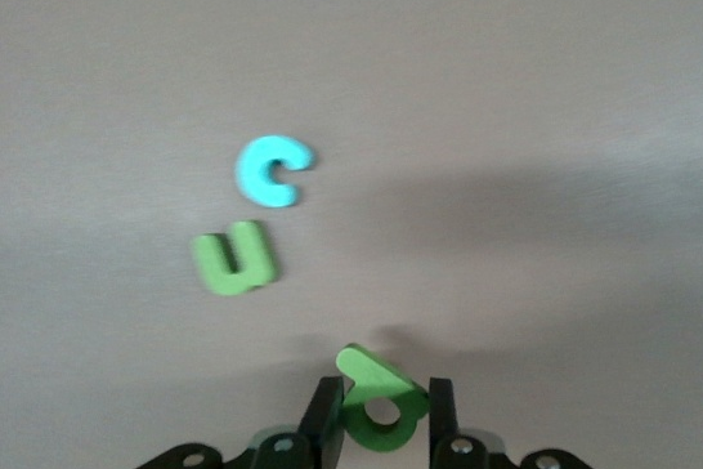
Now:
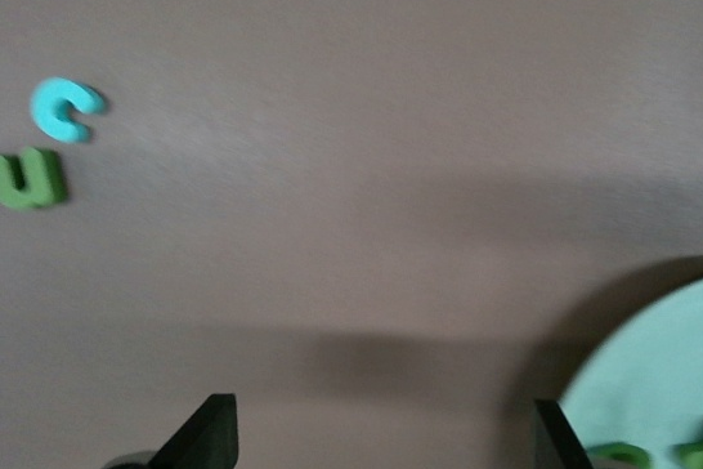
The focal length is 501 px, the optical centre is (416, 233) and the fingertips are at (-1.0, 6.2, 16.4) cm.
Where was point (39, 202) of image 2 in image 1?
[255, 283]
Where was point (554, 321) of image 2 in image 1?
out of view
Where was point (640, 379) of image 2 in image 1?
out of view
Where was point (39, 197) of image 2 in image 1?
[254, 276]
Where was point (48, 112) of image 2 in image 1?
[256, 177]
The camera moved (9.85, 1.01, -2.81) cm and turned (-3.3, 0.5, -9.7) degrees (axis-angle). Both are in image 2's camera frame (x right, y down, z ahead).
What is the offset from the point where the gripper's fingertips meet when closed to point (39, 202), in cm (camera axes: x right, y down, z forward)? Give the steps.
Match in image 1: (255, 283)
Lens distortion: small
Without the rotation = (255, 283) rotated by (3.3, -0.5, 9.7) degrees = (247, 226)
Parallax in x = 247 - 39 = 208 px
Pixels from centre = 247 - 416 = -169 px
Depth = (focal length · move right - pixels from centre · move ahead) / parallax = (501 · 9.85 - (-169) · (-2.81)) / 208 = (4934.85 - 474.89) / 208 = 4459.96 / 208 = 21.4 cm
Right of the camera ≈ -16.3 cm
Down from the camera ≈ -1.3 cm
From the fingertips = (right, down, depth) - fingertips = (-16.3, -1.3, 21.4) - (-1.0, 6.2, 16.4) = (-15.3, -7.5, 5.0) cm
Is that point where the fingertips would close? no
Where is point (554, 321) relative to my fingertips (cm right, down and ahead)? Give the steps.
Match in image 1: out of view, so can't triangulate
Estimated depth ≈ 22.4 cm
Right of the camera = (x - centre x) · depth / focal length = (554 - 416) · 22.4 / 501 = 6.2 cm
Down from the camera = (y - centre y) · depth / focal length = (321 - 233) · 22.4 / 501 = 3.9 cm
From the fingertips = (right, down, depth) - fingertips = (6.2, 3.9, 22.4) - (-1.0, 6.2, 16.4) = (7.2, -2.3, 6.0) cm
Is that point where the fingertips would close? no
